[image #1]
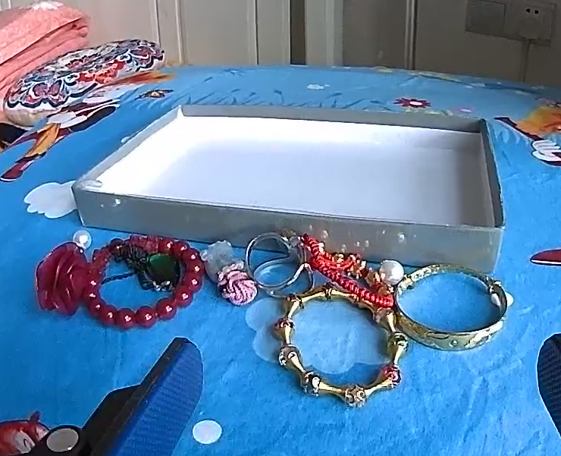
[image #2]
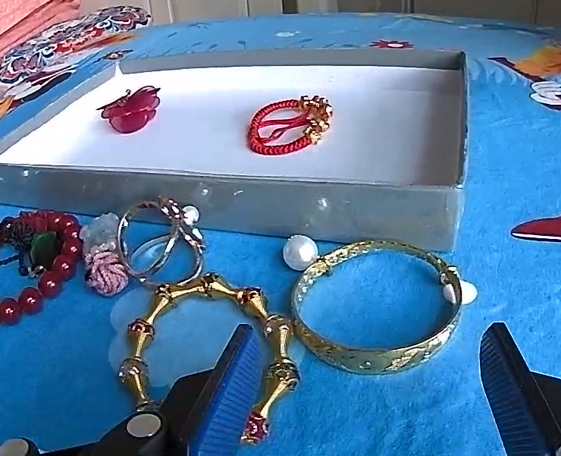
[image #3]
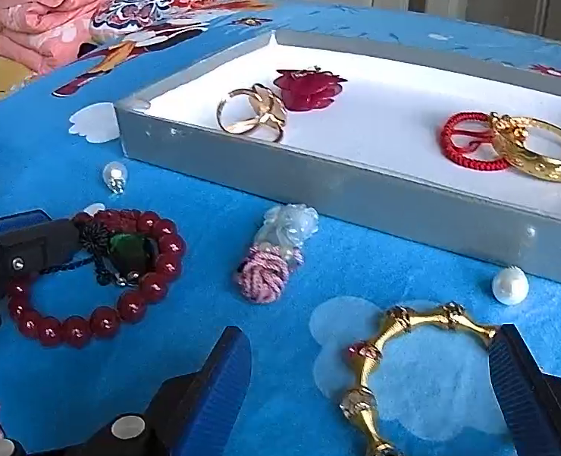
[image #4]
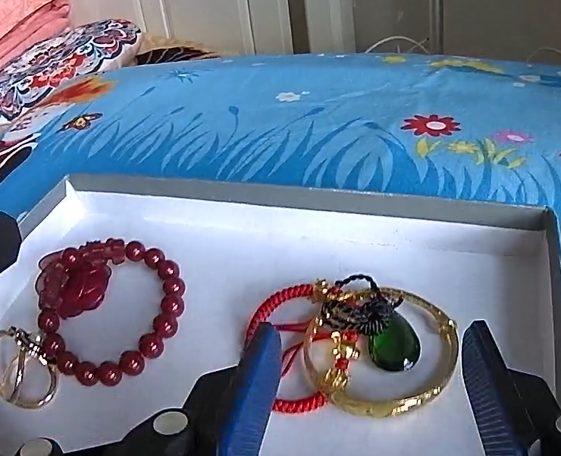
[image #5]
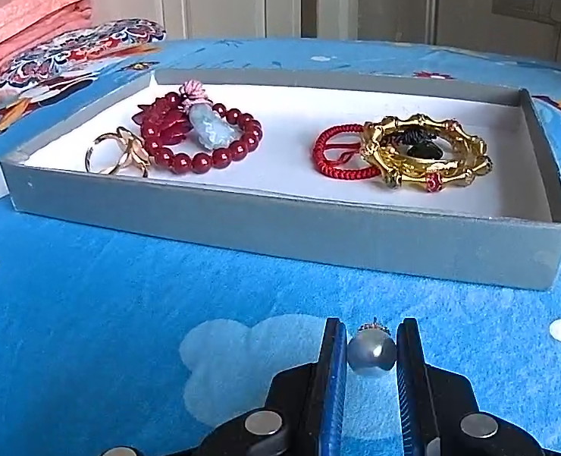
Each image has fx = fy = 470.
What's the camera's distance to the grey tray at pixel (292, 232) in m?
0.185 m
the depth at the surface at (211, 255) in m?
0.204 m
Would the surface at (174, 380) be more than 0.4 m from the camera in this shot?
no
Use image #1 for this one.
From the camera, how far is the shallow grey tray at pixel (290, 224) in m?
0.272 m
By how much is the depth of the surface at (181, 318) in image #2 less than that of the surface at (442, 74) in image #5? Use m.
0.243 m
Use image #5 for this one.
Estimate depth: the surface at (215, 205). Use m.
0.191 m
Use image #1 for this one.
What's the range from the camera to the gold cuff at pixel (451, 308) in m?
0.232 m
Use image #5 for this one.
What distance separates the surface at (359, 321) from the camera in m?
0.163 m
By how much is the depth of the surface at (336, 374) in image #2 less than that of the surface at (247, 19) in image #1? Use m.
0.865 m
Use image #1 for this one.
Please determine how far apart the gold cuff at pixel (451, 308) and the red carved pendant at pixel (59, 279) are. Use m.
0.214 m
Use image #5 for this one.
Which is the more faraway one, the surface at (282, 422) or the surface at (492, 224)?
the surface at (492, 224)
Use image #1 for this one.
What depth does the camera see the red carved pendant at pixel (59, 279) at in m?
0.241 m
